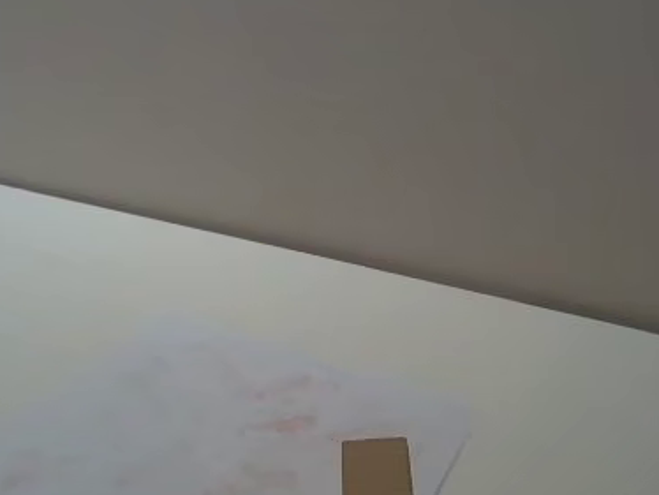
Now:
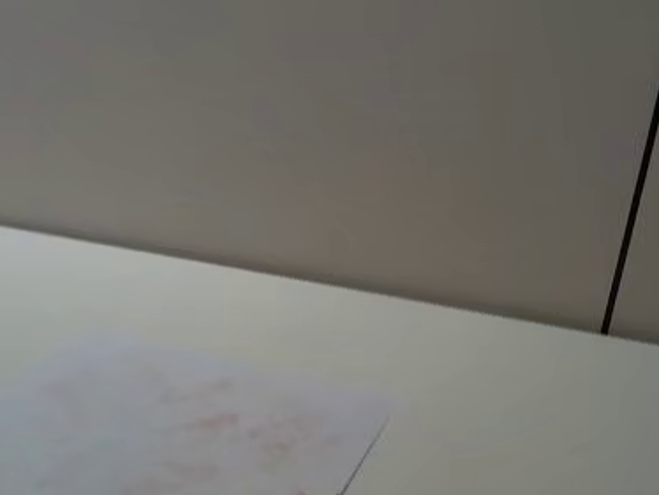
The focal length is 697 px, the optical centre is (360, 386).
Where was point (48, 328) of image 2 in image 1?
[117, 313]
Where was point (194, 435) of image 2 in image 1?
[272, 437]
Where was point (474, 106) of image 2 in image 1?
[577, 96]
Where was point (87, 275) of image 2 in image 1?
[154, 257]
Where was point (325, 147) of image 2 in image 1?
[409, 133]
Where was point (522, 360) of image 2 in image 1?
[610, 367]
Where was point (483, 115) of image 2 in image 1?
[585, 105]
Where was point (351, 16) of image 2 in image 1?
out of view
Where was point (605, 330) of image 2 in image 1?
out of view
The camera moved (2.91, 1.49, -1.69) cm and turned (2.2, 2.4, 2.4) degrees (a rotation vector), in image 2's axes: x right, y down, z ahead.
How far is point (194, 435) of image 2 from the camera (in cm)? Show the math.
In image 1: (272, 437)
Lens distortion: small
Without the rotation = (272, 437) rotated by (-2.2, -2.4, -2.4) degrees = (245, 469)
Parallax in x = 245 - 194 = 51 px
Pixels from centre = 245 - 360 = -115 px
Depth = (focal length * move right - pixels from centre * move ahead) / parallax = (697 * 2.91 - (-115) * (-1.69)) / 51 = (2028.27 - 194.35) / 51 = 1833.92 / 51 = 36.0 cm
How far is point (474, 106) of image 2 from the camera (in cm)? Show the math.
In image 1: (577, 96)
Lens distortion: small
Without the rotation = (577, 96) rotated by (-2.2, -2.4, -2.4) degrees = (531, 122)
Parallax in x = 531 - 474 = 57 px
Pixels from centre = 531 - 360 = 171 px
Depth = (focal length * move right - pixels from centre * move ahead) / parallax = (697 * 2.91 - 171 * (-1.69)) / 57 = (2028.27 - (-288.99)) / 57 = 2317.26 / 57 = 40.7 cm
